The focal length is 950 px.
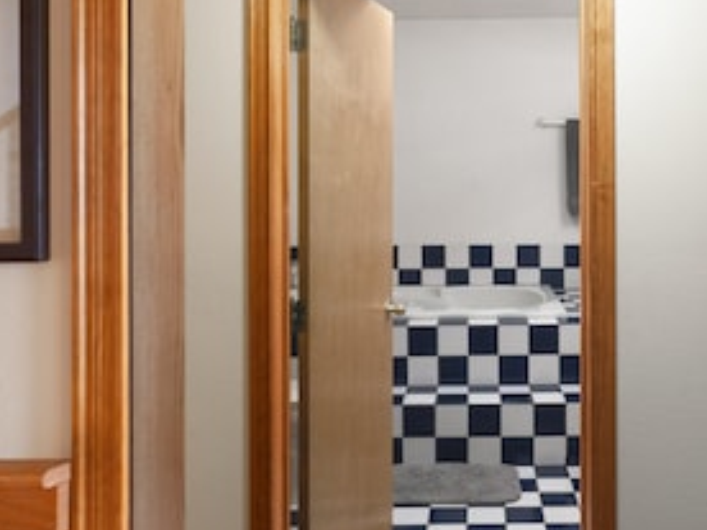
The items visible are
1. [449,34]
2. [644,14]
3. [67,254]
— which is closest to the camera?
[67,254]

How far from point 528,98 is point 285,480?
10.7 ft

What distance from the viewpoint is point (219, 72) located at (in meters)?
2.49

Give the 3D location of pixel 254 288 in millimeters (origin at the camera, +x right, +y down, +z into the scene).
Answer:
(-241, 56, 2493)

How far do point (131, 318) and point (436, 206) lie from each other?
432cm

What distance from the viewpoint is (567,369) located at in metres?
4.57

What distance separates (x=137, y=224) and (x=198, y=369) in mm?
1431

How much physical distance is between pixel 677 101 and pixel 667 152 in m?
0.13

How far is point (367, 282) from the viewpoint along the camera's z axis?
326cm

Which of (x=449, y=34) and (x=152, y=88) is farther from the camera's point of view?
(x=449, y=34)

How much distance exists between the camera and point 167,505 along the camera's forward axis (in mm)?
1267

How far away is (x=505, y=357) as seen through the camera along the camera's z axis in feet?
15.1

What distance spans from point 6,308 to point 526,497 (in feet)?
10.9

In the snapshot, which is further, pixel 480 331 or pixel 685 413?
pixel 480 331

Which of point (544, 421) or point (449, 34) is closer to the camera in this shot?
point (544, 421)

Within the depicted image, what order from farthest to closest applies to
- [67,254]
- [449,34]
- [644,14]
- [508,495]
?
[449,34], [508,495], [644,14], [67,254]

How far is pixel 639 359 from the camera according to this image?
234 centimetres

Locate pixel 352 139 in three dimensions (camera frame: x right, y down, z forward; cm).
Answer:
(0, -41, 310)

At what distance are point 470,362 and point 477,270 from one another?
2.81 ft

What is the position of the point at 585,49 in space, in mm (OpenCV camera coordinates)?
(584, -543, 2318)

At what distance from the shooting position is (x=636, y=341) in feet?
7.67

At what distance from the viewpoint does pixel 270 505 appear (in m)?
2.51

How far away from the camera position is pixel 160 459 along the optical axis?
124 cm
